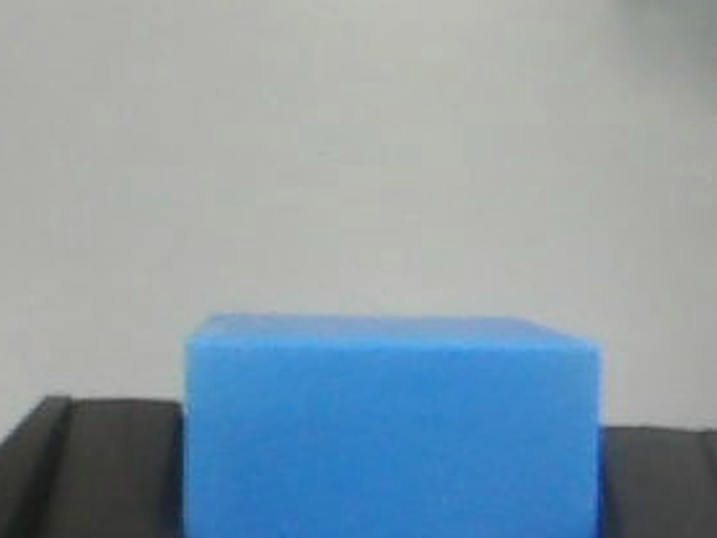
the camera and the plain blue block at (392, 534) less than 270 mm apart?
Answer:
yes
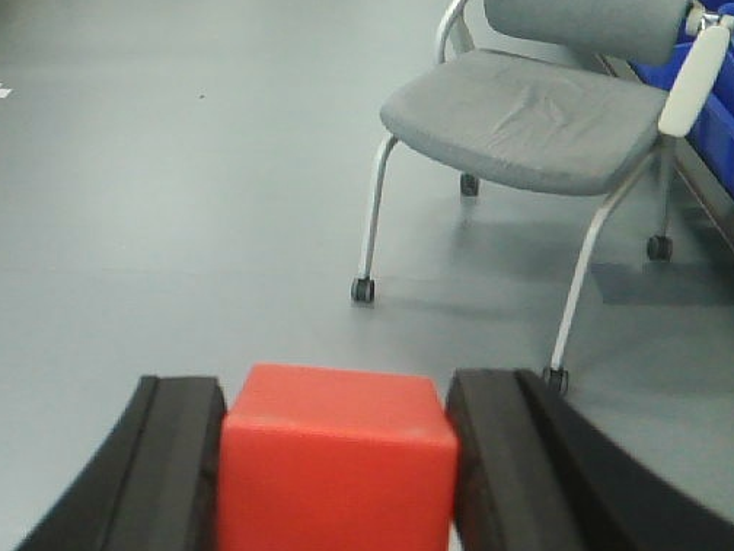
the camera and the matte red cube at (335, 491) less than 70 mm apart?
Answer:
no
